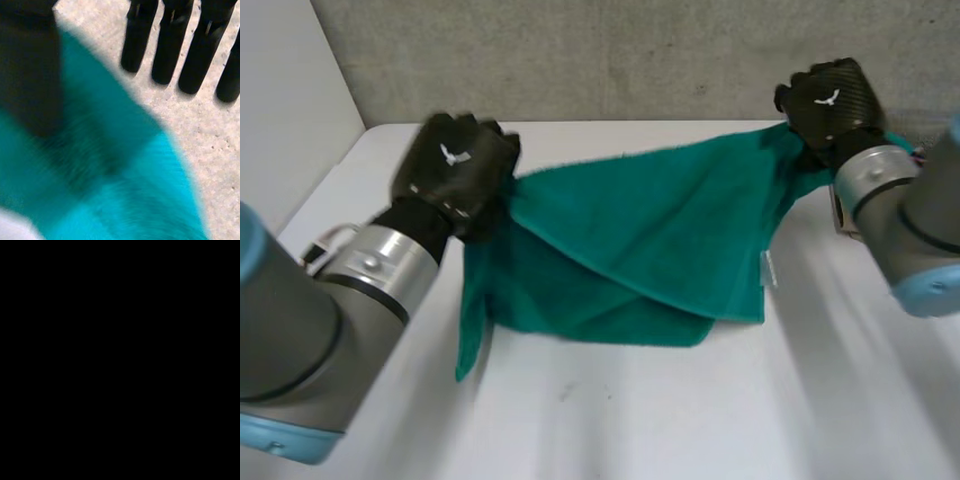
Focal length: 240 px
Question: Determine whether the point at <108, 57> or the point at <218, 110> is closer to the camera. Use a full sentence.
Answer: Weighing the point at <108, 57> against the point at <218, 110> for camera distance, the nearer is the point at <218, 110>.

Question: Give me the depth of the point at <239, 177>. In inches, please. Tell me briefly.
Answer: The point at <239, 177> sits 20.0 inches from the camera.

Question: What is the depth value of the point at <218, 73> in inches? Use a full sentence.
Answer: From where the picture was taken, the point at <218, 73> is about 20.8 inches away.

